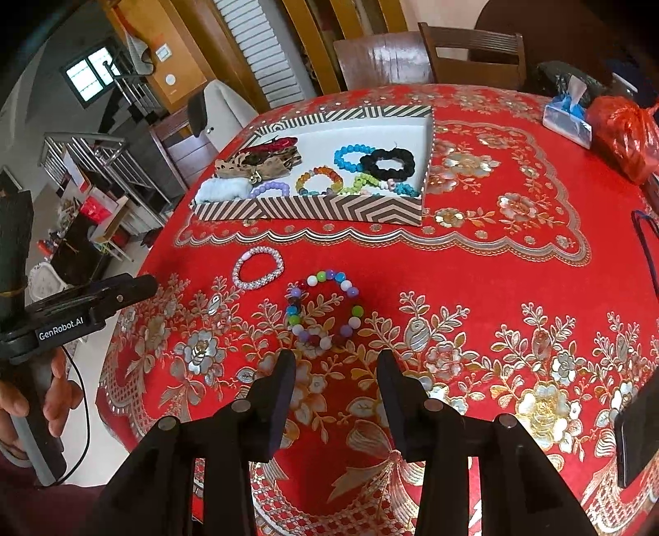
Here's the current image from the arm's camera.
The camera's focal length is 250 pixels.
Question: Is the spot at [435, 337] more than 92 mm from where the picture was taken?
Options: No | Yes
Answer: Yes

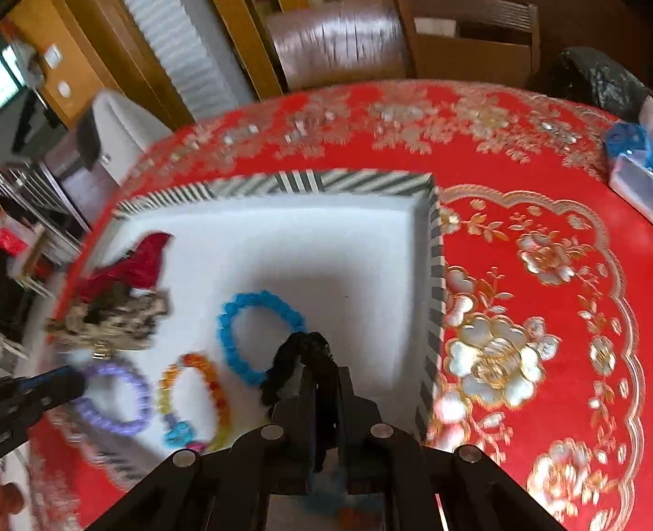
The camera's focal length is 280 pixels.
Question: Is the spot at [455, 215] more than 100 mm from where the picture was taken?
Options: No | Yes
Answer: Yes

